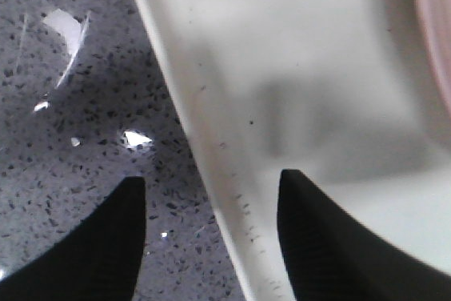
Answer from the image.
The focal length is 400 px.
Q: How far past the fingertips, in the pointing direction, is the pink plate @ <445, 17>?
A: 0.014 meters.
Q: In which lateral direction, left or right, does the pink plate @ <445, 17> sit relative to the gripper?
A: Right.
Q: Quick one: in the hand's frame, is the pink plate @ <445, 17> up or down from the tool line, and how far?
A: Up 0.052 meters.
